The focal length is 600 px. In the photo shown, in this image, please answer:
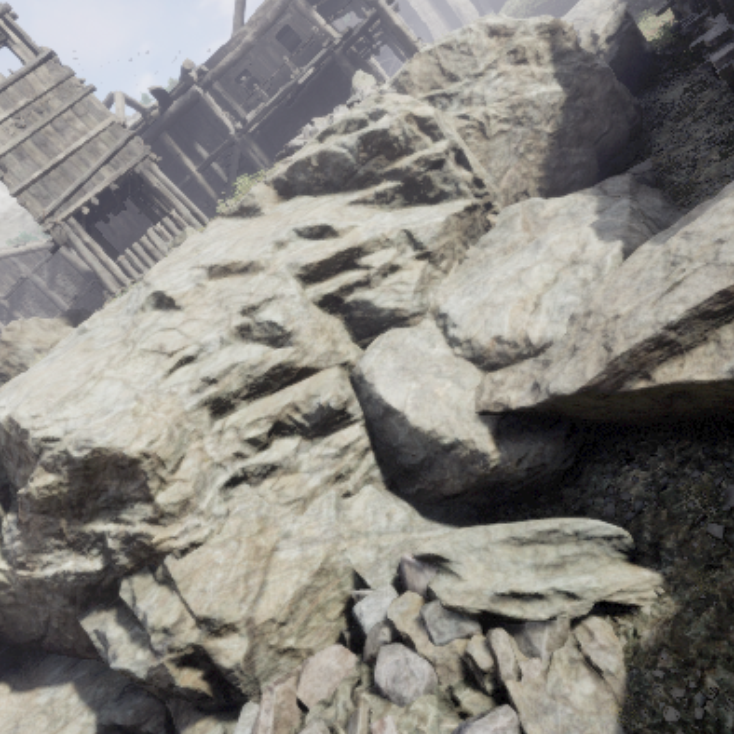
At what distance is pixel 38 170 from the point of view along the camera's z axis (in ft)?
52.7

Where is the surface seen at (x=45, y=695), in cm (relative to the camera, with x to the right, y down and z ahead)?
(-532, 536, 1010)

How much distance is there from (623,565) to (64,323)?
16.3 metres

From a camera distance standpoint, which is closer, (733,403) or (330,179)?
(733,403)

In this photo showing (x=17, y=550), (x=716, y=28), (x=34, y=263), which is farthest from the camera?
(x=34, y=263)

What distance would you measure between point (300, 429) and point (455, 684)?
4.33m

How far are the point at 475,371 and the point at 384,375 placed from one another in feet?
4.82

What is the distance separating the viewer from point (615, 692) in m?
6.25

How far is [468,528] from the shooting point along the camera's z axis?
835 centimetres

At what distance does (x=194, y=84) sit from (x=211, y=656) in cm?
2055

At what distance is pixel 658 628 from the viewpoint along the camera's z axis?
6.52 meters

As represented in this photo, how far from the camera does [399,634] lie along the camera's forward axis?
7508 mm

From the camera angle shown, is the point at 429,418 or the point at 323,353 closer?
the point at 429,418

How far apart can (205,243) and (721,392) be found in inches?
363

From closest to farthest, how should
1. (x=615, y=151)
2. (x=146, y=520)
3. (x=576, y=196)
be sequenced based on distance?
1. (x=146, y=520)
2. (x=576, y=196)
3. (x=615, y=151)

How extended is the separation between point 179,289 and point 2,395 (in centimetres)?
340

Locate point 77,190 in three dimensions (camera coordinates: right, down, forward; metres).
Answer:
(-8.33, -5.10, 16.43)

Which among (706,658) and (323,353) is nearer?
(706,658)

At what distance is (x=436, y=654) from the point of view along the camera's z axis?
7.12 metres

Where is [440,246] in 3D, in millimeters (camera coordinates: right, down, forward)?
(1456, -2464, 11872)

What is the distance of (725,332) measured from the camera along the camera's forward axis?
6603 mm

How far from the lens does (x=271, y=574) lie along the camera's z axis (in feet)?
28.1

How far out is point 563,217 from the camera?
40.9 ft
